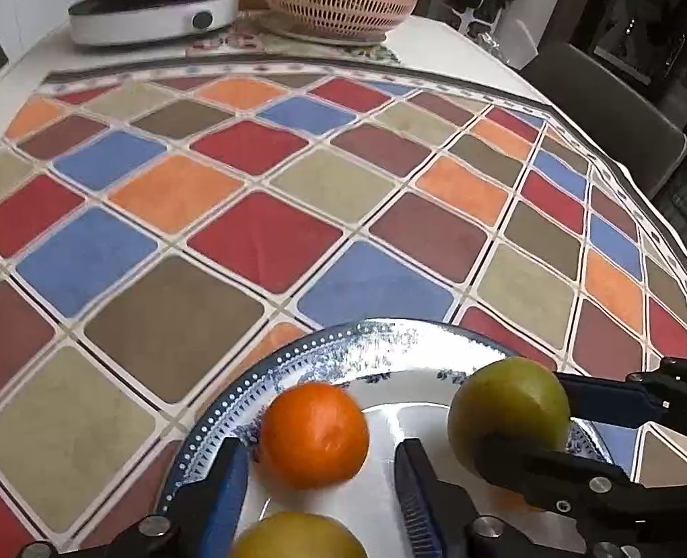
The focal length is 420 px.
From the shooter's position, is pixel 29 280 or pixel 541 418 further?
pixel 29 280

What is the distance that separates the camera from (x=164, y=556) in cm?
6.2

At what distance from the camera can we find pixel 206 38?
0.473 m

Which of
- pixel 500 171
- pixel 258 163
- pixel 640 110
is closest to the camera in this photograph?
pixel 258 163

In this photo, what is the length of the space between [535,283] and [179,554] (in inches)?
10.38

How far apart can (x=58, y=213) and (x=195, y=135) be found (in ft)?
0.405

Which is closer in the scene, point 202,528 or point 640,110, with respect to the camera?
point 202,528

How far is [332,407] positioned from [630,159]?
26.00 inches

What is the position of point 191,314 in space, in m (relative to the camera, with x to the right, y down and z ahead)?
(-0.074, 0.016, 0.191)

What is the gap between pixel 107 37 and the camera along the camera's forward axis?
1.290 ft

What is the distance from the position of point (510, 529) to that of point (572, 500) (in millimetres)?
41

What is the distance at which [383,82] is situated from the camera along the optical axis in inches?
17.61

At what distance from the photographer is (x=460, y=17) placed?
5.333 ft

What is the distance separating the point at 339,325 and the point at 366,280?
49 millimetres

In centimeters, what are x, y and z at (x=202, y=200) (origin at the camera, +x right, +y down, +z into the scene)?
(-8.7, -5.2, 24.7)

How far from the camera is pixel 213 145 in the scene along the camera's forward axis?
0.291 meters

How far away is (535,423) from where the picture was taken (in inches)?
5.05

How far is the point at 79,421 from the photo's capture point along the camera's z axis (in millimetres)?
143

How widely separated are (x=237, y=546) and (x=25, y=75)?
22.89 inches

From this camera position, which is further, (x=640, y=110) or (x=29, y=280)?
(x=640, y=110)

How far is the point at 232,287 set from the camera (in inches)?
8.12

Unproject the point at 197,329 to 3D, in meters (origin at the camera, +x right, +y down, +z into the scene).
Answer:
(-0.069, 0.023, 0.186)

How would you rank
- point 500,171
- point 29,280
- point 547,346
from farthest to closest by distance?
point 500,171
point 547,346
point 29,280
